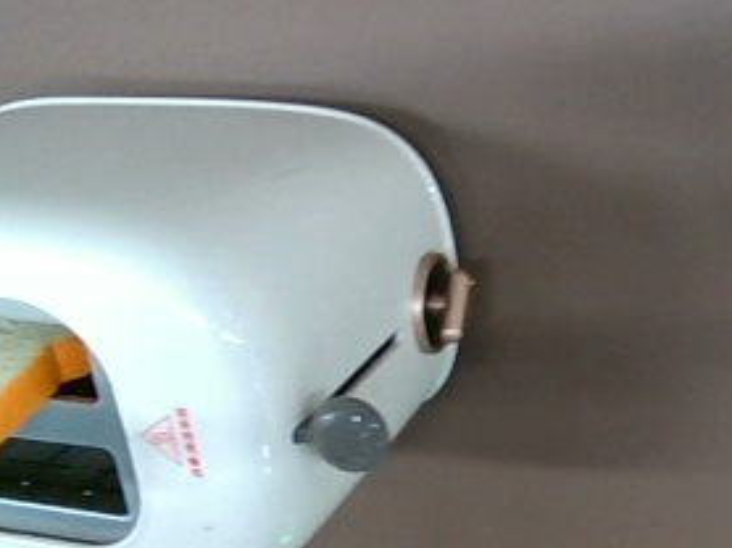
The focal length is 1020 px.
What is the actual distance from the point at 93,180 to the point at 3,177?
0.107 feet

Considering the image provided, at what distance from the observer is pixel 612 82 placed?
0.380m

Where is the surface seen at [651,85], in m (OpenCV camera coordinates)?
(0.105, -0.070, 0.374)

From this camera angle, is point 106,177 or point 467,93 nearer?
point 106,177

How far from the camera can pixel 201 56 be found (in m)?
0.449

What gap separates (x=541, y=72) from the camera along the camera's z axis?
0.390 meters

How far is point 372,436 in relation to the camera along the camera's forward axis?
302 mm

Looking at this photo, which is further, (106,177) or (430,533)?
(430,533)

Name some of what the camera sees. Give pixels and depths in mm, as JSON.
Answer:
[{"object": "button", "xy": [343, 430], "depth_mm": 304}]

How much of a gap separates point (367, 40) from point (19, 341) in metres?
0.172

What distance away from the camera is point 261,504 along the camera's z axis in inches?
12.25

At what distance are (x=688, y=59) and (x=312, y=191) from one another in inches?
5.64

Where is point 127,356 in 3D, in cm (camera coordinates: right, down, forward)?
(-6.7, 2.5, 30.6)

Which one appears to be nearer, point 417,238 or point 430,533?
point 417,238

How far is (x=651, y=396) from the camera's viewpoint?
0.420 m

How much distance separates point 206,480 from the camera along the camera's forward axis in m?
0.312

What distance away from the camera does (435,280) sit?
0.397 meters

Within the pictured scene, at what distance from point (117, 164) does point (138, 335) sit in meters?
0.084
